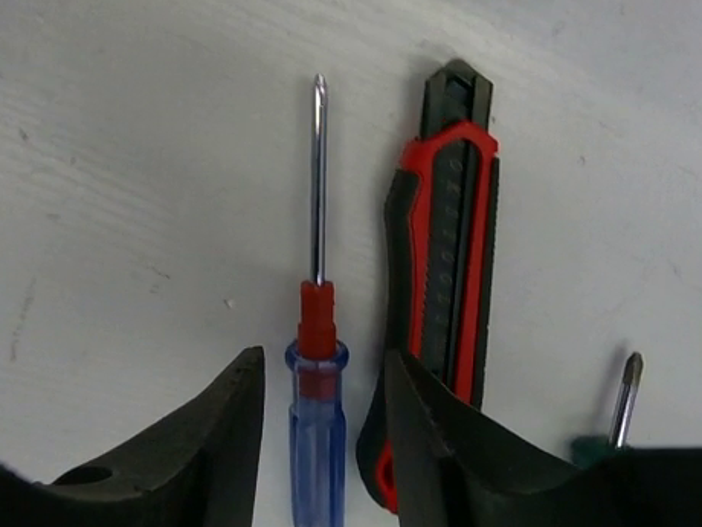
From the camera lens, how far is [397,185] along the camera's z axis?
0.17m

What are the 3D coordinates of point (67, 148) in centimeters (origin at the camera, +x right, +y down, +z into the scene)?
(-7.8, -3.2, 16.3)

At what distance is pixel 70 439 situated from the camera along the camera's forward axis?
192mm

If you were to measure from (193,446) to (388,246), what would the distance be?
4.21 inches

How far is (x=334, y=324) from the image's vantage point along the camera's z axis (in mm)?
196

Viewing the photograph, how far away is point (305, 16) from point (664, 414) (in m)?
0.20

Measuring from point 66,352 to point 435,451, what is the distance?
139mm

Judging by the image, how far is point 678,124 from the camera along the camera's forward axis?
19.5 centimetres

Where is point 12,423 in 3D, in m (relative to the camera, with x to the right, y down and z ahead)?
(-0.109, 0.051, 0.187)

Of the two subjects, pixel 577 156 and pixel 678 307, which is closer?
pixel 577 156

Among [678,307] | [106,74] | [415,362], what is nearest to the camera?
[415,362]

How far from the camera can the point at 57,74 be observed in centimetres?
15.6

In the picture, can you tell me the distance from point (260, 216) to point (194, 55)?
0.05 metres

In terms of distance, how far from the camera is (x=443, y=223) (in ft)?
0.59

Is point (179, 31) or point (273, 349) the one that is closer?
point (179, 31)

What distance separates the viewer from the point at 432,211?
177mm

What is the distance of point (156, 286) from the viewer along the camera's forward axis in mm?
181

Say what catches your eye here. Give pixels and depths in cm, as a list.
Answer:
- red-and-black utility knife (444, 271): 18.4 cm
- blue-handled screwdriver (319, 430): 19.2 cm
